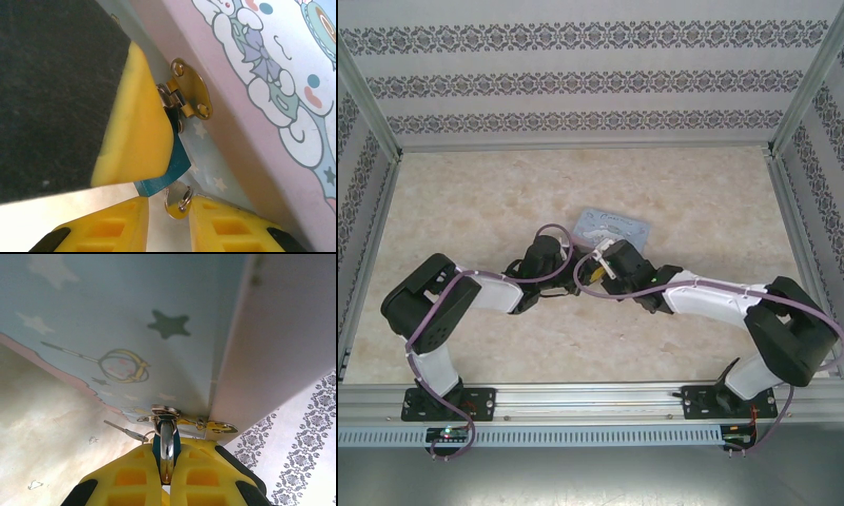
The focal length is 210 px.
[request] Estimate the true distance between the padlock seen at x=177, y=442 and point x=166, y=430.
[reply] The distance is about 1.0 cm.
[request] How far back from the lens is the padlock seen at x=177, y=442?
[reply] Close to 8.5 cm.
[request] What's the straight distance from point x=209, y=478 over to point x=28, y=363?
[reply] Roughly 9.3 cm in a straight line.
